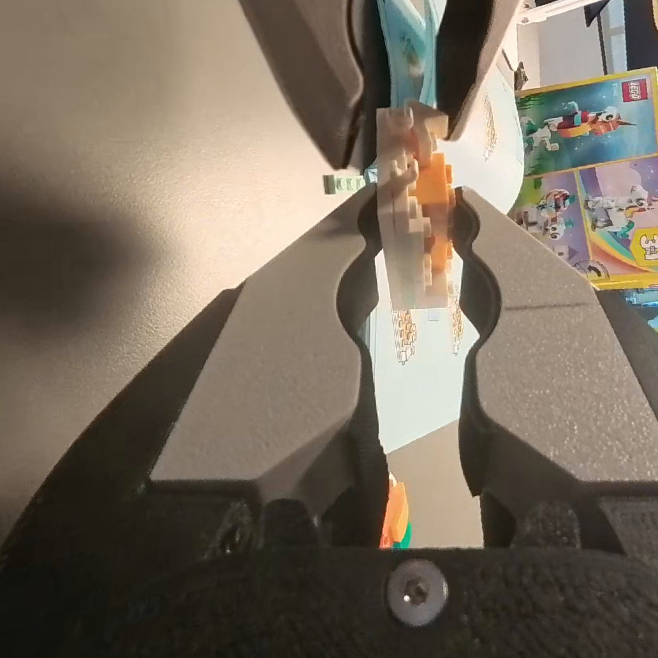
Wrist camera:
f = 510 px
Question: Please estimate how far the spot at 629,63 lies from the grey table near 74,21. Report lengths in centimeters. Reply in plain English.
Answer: A string stretched from the spot at 629,63 to the grey table near 74,21 would measure 217.6 centimetres.

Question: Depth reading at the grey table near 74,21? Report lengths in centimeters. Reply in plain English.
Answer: The grey table near 74,21 sits 11.5 centimetres from the camera.

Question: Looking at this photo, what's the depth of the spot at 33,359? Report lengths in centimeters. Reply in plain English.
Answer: The spot at 33,359 is at a depth of 11.5 centimetres.

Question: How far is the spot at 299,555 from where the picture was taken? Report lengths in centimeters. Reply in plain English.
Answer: Along the camera's viewing axis, the spot at 299,555 is 6.0 centimetres out.

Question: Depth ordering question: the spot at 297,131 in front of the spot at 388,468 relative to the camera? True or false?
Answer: true

